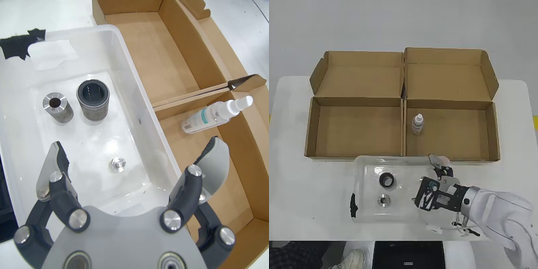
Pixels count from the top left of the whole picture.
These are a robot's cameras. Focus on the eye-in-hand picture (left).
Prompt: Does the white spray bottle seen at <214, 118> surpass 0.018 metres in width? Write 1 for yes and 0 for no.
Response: 1

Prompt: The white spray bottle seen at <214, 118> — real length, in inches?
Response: Somewhere around 5.4 inches.

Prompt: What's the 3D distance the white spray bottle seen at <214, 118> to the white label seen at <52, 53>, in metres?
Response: Straight line: 0.294 metres.

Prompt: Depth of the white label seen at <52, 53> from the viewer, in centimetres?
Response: Depth: 20.2 centimetres.

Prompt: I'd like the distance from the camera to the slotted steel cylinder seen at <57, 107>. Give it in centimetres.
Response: Its depth is about 20.2 centimetres.

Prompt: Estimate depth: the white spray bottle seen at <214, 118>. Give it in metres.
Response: 0.206 metres.

